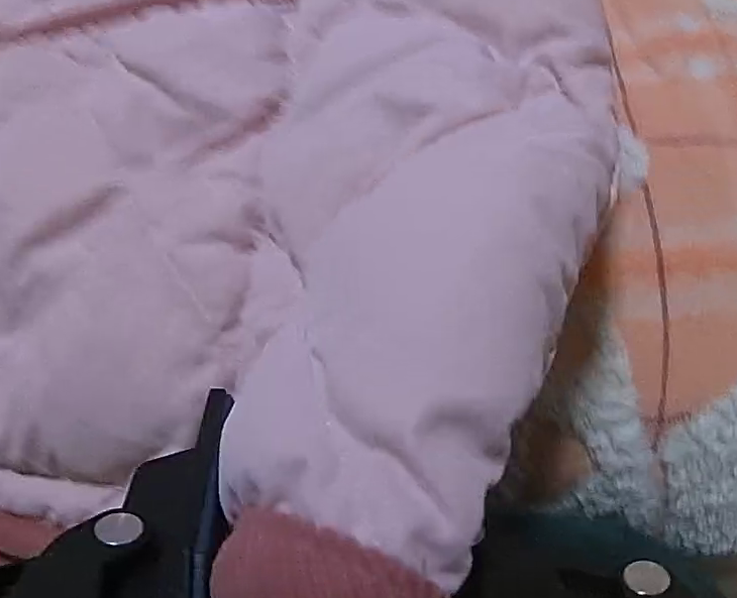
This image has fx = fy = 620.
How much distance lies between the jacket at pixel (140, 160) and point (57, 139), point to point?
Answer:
roughly 3.5 cm
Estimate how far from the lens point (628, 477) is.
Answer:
roughly 13.8 cm
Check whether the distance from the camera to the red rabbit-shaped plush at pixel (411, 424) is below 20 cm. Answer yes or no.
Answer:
no red rabbit-shaped plush visible
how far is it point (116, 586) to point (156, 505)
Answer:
roughly 1.7 cm
